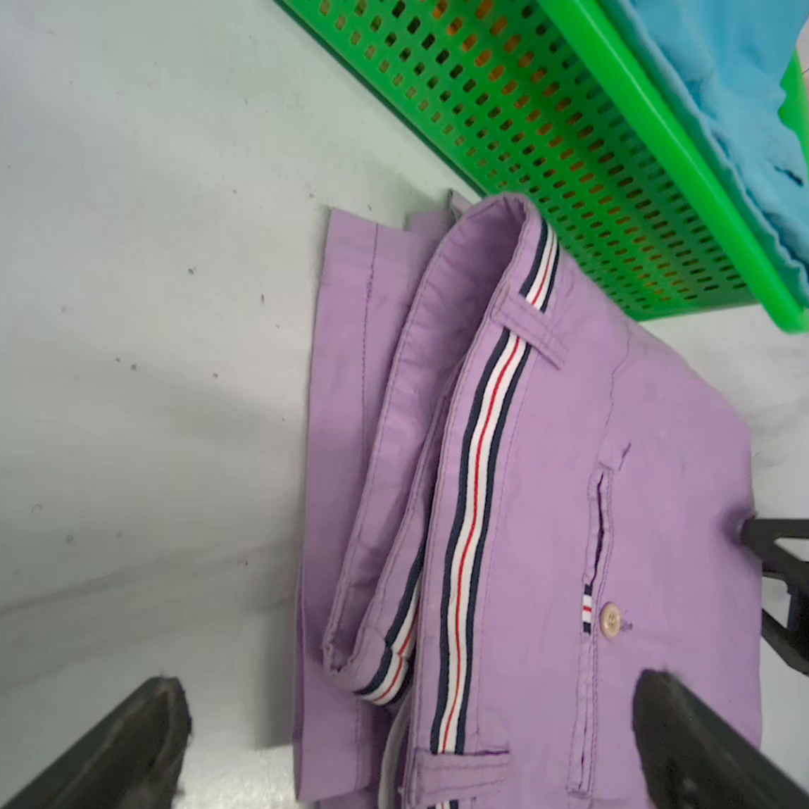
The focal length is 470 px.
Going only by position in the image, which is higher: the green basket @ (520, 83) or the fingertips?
In the image, the green basket @ (520, 83) appears higher than the fingertips.
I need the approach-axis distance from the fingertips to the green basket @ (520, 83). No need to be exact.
The fingertips would draw level with the green basket @ (520, 83) after a forward move of 165 millimetres.
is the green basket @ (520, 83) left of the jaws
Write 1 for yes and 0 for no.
0
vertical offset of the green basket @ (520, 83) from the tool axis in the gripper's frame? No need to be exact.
Measured in the wrist cam image, the green basket @ (520, 83)'s vertical distance from the end effector's aim line is 116 millimetres up.
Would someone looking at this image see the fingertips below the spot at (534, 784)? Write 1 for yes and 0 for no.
0.
